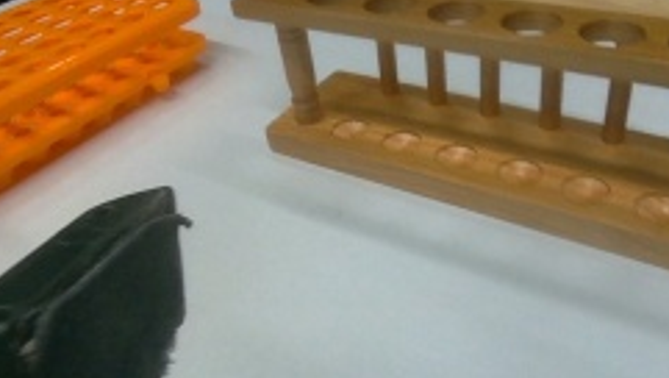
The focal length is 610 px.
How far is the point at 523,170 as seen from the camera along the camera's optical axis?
0.26m

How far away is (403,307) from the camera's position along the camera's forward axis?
23.2cm

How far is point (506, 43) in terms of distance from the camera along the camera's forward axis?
0.685 feet

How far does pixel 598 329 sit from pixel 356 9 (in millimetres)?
155

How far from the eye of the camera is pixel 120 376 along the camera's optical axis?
0.08m

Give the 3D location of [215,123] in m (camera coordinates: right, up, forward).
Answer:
(-0.069, 0.038, 0.363)

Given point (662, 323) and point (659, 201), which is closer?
point (662, 323)

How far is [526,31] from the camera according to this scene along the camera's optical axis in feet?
0.74

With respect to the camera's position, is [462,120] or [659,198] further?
[462,120]

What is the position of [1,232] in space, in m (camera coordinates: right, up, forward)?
(-0.164, -0.021, 0.316)

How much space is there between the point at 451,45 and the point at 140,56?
244mm

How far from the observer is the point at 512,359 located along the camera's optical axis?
0.20 metres

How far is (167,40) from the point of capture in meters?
0.41

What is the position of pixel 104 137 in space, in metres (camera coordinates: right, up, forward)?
(-0.135, 0.031, 0.372)

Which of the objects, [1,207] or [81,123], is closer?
[1,207]

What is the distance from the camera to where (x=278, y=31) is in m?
0.28

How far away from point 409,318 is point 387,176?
81 millimetres

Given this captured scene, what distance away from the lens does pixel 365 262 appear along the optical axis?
0.26 metres

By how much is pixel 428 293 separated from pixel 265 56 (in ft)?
0.80

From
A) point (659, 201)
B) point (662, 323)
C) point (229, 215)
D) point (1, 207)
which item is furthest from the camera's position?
point (1, 207)

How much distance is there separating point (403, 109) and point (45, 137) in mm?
196

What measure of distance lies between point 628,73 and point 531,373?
0.346ft

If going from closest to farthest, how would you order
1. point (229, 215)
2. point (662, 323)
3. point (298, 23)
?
point (662, 323) < point (298, 23) < point (229, 215)
